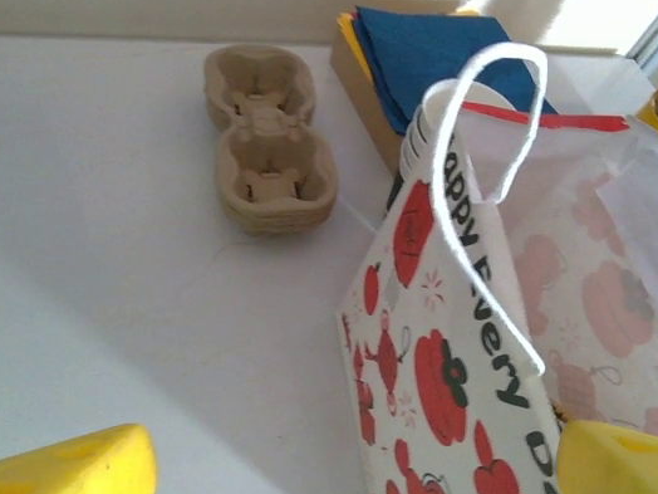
[request] Reading the photo right to left like a line of Arabic text, do you come to the bag at (465, 264) before or after the photo's centre?
[reply] before
[request] Of the two upright gridlines in a rule-of-thirds overlay, which one, right or left, is closer to the bag at (465, 264)?
[reply] right
